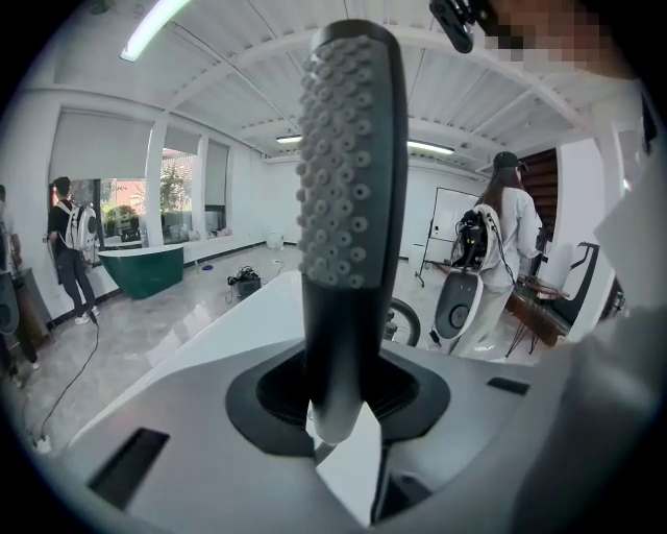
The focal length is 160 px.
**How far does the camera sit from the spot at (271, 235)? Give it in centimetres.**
400.0 centimetres

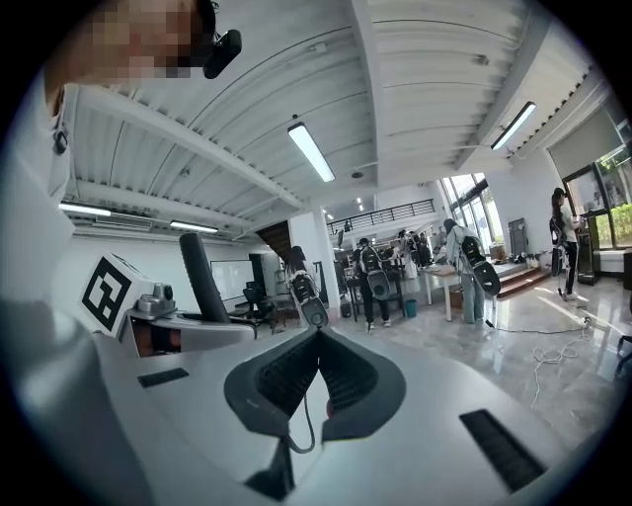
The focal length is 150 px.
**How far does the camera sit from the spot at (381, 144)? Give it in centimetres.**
167.8 centimetres

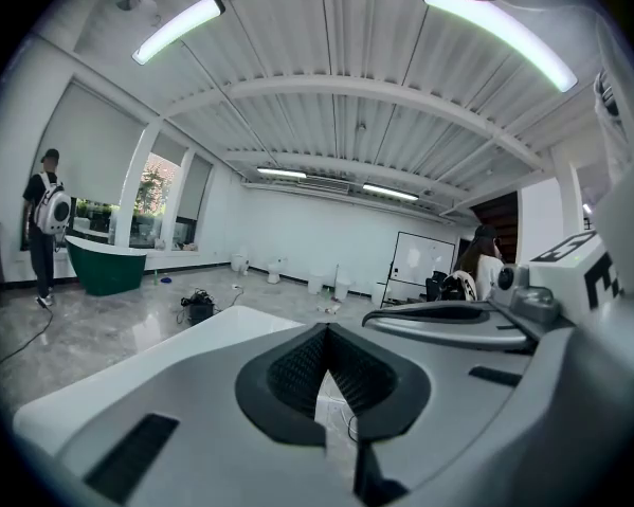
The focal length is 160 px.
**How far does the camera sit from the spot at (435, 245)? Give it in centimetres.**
251.5 centimetres

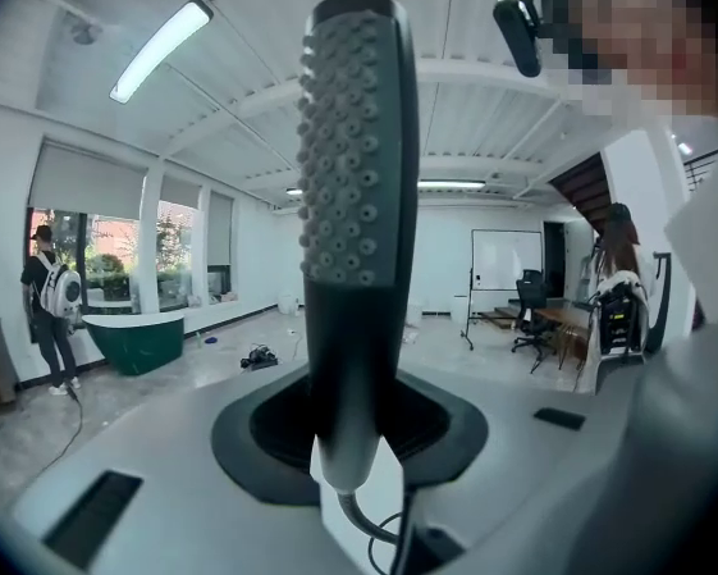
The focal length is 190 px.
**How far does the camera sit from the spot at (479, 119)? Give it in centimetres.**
153.5 centimetres

